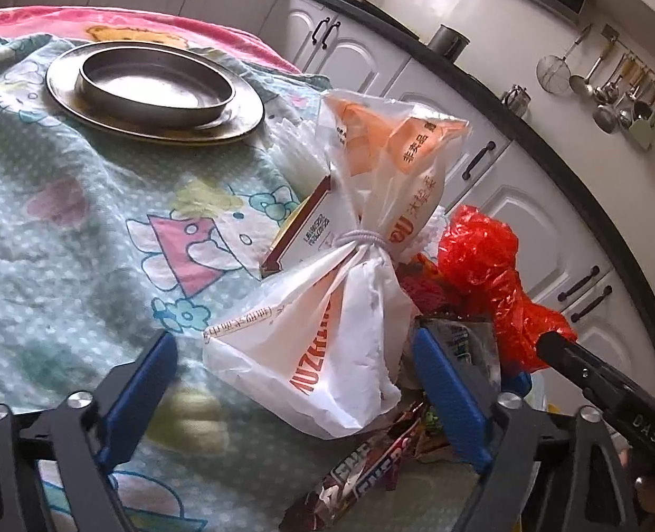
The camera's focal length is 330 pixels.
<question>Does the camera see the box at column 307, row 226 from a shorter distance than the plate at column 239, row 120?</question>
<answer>Yep.</answer>
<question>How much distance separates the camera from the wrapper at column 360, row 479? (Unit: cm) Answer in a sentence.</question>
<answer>The wrapper at column 360, row 479 has a depth from the camera of 10.0 cm.</answer>
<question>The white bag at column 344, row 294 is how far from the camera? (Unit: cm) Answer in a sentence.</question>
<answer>The range from the camera to the white bag at column 344, row 294 is 11.7 cm.</answer>
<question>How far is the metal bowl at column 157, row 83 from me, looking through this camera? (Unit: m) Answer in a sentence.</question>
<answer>The metal bowl at column 157, row 83 sits 0.225 m from the camera.</answer>
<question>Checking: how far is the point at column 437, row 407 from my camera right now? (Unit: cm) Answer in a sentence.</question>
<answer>From where the picture was taken, the point at column 437, row 407 is about 9.5 cm away.</answer>
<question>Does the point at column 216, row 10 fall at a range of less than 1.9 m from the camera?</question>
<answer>Yep.</answer>
